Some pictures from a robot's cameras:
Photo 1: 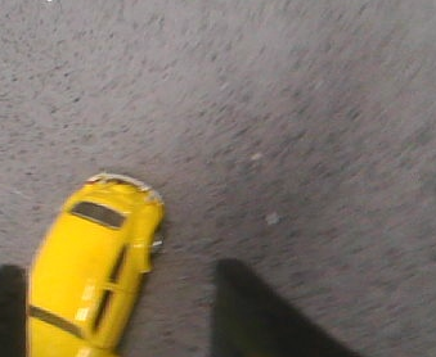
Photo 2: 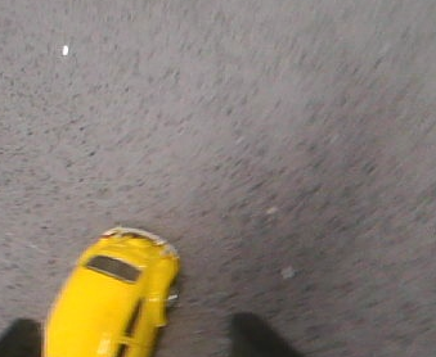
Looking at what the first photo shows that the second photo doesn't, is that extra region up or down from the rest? down
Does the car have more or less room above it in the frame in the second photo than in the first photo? more
